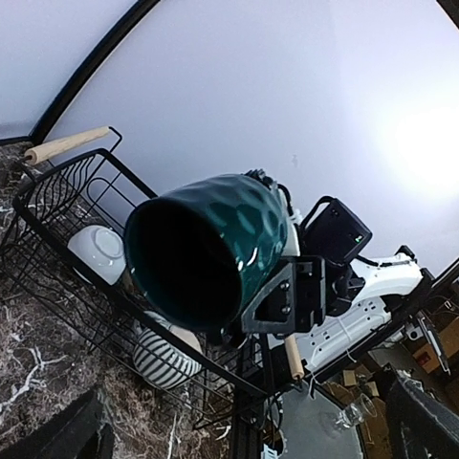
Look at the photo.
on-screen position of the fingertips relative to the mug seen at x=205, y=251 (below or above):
below
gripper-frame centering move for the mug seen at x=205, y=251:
left by 32 mm, then down by 26 mm
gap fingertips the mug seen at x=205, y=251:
160 mm
